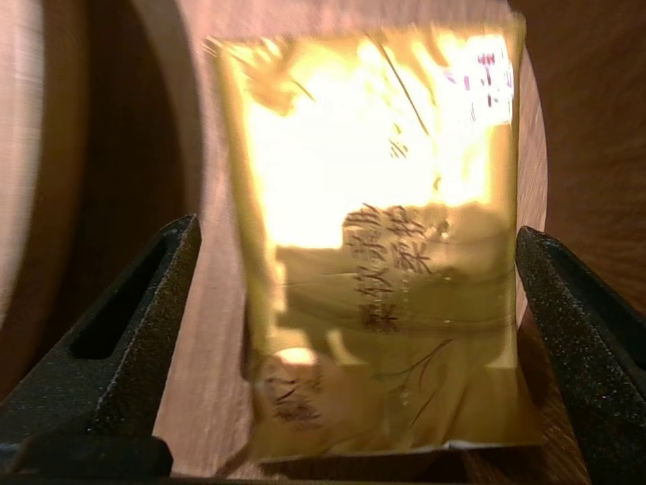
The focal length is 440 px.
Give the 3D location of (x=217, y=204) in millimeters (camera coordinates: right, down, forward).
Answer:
(-48, -17, 199)

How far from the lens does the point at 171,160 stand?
19.6 cm

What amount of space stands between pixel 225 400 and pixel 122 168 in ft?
0.385

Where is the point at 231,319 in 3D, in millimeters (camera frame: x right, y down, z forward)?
(-43, 36, 205)

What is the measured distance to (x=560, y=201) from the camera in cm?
19.7

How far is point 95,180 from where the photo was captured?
19.3 cm

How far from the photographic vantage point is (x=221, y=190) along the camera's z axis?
19.9cm

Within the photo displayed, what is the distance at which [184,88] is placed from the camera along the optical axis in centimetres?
19.2

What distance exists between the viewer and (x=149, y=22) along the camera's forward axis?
0.186 m

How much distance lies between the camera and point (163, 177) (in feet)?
0.646

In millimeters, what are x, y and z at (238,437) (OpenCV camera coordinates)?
(-41, 94, 212)

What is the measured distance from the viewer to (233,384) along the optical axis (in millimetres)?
210

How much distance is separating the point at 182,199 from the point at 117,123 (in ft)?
0.136

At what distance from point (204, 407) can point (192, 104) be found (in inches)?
5.57

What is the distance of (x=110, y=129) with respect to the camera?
190 mm
